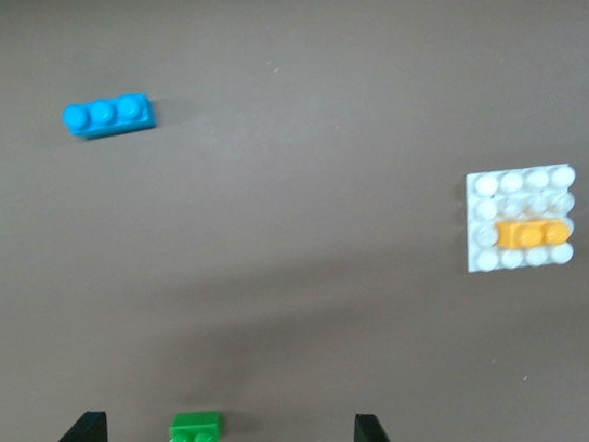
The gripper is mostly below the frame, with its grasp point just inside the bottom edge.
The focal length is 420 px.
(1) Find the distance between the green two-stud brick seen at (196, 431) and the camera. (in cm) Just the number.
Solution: 55.6
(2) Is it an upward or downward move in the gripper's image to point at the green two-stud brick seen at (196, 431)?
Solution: down
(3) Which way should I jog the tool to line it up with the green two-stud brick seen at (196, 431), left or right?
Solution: left
